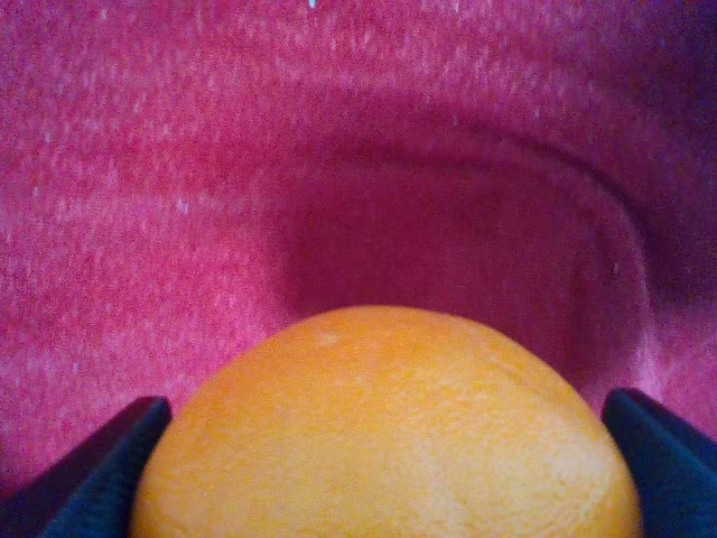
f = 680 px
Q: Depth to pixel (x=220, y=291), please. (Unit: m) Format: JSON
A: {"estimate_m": 0.165}
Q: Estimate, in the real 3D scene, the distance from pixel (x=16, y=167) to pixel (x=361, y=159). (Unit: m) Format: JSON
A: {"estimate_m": 0.078}
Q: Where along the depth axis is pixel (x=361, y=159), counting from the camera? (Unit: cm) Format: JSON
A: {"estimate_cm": 14.9}
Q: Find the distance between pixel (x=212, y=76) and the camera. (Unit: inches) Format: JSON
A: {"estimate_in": 5.7}
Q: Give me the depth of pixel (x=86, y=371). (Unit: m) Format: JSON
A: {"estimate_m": 0.175}
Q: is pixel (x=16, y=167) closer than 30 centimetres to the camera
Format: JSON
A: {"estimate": true}
